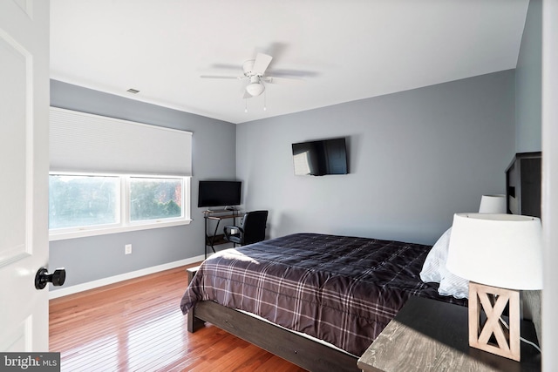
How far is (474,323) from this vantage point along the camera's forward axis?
1.00m

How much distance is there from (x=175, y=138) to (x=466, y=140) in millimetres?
3849

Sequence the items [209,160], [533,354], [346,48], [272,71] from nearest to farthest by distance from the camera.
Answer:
[533,354], [346,48], [272,71], [209,160]

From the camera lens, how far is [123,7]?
1818mm

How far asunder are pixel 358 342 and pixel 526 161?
131 cm

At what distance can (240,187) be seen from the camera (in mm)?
5043

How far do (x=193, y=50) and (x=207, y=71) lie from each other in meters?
0.43

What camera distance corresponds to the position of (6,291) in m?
0.74

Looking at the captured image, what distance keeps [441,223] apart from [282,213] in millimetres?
2337

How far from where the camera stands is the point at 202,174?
4609 mm

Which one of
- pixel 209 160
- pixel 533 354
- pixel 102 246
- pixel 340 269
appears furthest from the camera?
pixel 209 160

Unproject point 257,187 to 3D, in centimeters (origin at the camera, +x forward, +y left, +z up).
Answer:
(493, 39, -3)

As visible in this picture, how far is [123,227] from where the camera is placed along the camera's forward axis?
11.9ft

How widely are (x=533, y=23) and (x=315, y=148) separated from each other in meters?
2.66

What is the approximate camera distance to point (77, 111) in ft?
10.5

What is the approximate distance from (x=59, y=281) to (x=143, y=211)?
3.19 m

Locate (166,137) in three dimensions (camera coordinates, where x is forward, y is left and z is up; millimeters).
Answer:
(4074, 1670, 728)

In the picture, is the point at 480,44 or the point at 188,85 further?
the point at 188,85

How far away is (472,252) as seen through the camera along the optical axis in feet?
2.97

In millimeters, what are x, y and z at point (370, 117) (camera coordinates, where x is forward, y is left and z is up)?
(3705, -1235, 934)

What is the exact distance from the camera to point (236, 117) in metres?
4.71

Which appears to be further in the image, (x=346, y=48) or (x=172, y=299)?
(x=172, y=299)

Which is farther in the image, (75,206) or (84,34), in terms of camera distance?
(75,206)
